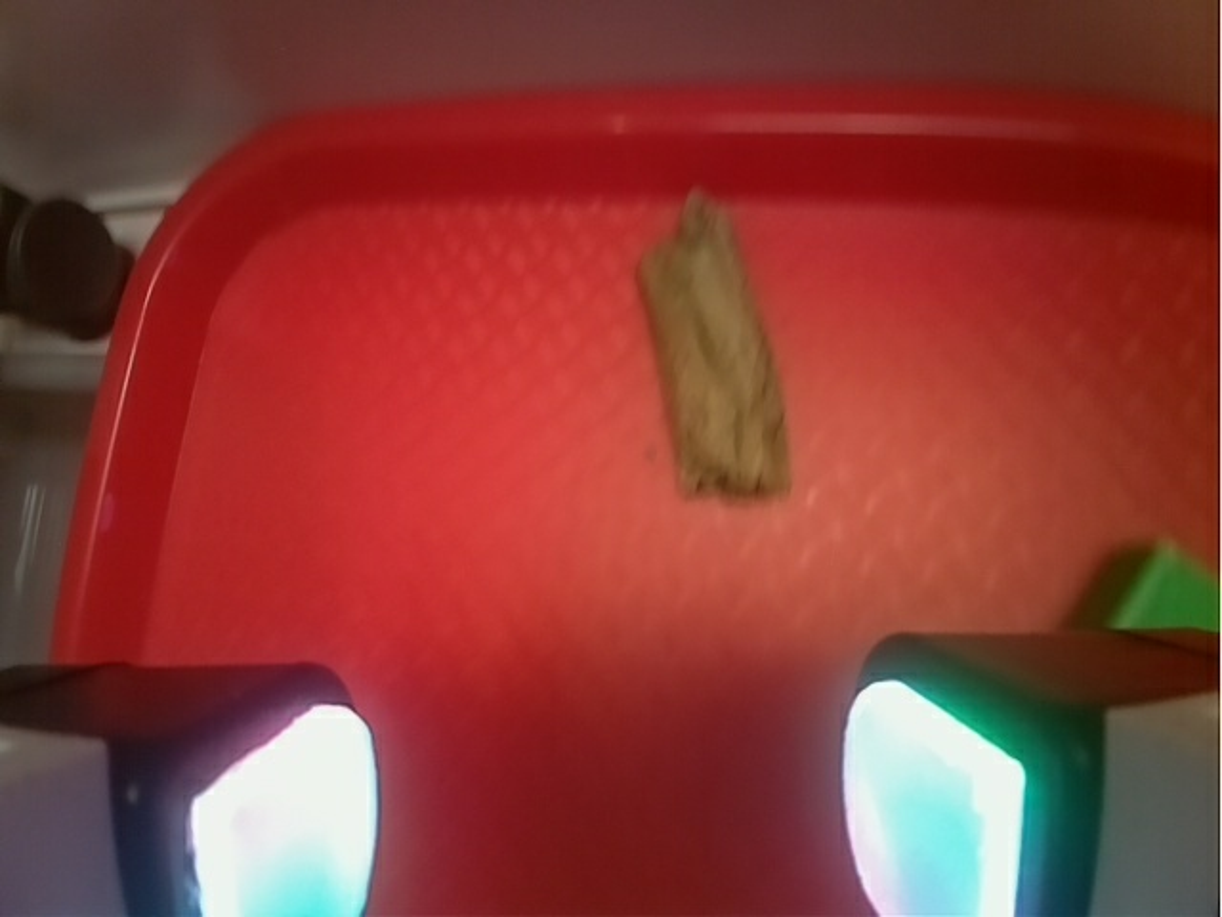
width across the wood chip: 24 mm
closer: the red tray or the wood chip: the wood chip
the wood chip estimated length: 67 mm
